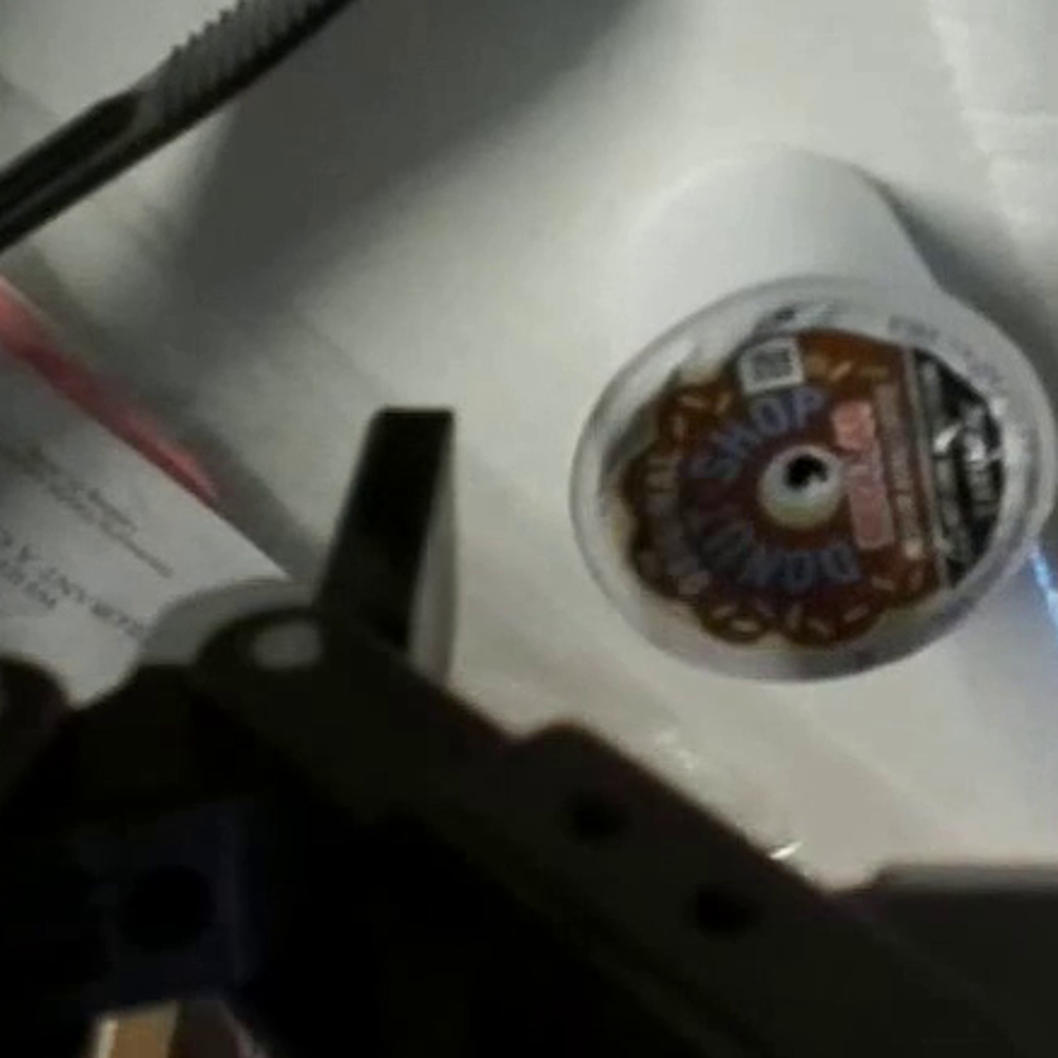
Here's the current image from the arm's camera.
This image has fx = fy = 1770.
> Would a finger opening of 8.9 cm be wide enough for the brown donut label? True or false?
True
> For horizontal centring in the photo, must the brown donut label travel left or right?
left
